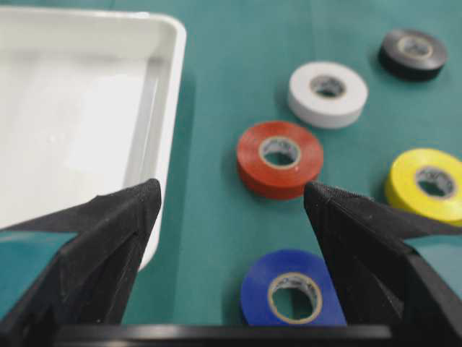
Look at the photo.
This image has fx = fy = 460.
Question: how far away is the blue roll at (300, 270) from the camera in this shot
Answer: It's 32.5 cm away.

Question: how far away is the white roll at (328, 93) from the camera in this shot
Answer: It's 47.2 cm away.

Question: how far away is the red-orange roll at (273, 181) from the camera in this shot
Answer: It's 37.5 cm away.

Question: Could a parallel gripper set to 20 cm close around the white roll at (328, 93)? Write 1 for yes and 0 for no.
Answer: 1

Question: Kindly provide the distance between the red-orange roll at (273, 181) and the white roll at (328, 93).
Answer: About 14.6 cm.

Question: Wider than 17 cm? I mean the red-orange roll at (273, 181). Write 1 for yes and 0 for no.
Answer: 0

